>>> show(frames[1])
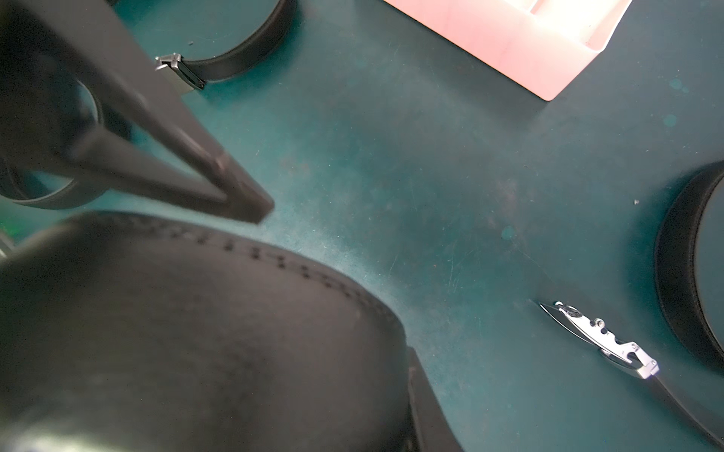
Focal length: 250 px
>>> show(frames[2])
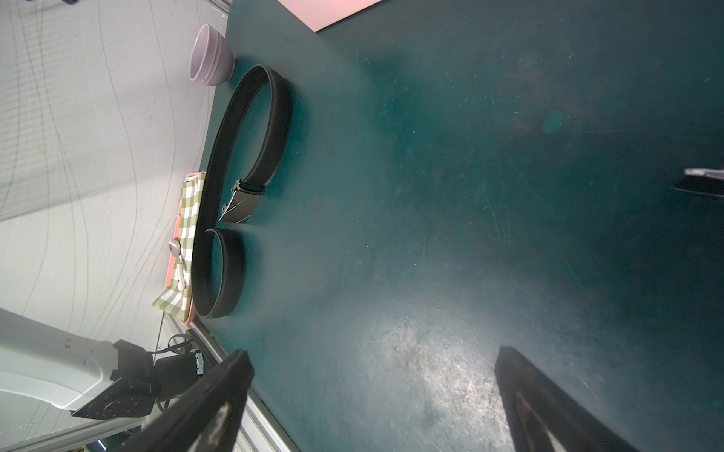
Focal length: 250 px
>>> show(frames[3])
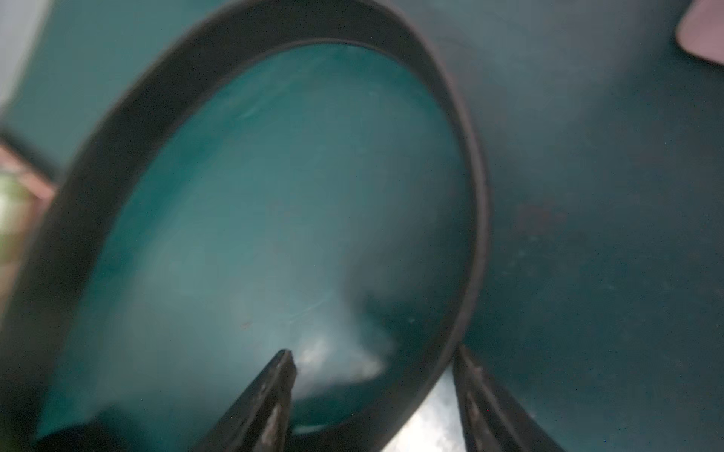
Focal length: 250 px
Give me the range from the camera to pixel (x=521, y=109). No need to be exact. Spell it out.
Twelve centimetres.
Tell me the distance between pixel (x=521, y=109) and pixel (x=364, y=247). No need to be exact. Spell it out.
Nine centimetres.
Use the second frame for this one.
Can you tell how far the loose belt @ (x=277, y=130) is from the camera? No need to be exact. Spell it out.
Thirty-eight centimetres.
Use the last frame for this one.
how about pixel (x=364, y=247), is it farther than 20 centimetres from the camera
No.
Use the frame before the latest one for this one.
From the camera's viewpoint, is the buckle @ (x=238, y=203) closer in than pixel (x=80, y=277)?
Yes.
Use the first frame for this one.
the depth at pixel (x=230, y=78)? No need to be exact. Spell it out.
Thirty-two centimetres.
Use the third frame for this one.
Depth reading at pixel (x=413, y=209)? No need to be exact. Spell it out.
Twelve centimetres.
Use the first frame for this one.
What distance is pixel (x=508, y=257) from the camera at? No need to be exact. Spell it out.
Twenty-seven centimetres.
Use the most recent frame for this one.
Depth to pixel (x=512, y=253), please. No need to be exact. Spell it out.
Eleven centimetres.
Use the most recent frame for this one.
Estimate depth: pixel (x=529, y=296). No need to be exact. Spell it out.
Eleven centimetres.
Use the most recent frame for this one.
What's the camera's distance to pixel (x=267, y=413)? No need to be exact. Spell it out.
Seven centimetres.
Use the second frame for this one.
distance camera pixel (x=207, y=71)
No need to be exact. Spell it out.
Fifty-four centimetres.
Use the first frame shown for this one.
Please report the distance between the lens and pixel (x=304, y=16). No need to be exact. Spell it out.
Thirty-three centimetres.
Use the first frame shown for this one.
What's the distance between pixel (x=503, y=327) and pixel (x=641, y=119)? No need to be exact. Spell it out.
Twenty-seven centimetres.
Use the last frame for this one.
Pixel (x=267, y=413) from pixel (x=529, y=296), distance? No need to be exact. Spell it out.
Eleven centimetres.
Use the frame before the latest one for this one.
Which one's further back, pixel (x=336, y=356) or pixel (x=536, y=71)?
Pixel (x=336, y=356).
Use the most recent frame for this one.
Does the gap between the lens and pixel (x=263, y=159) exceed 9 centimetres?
Yes.
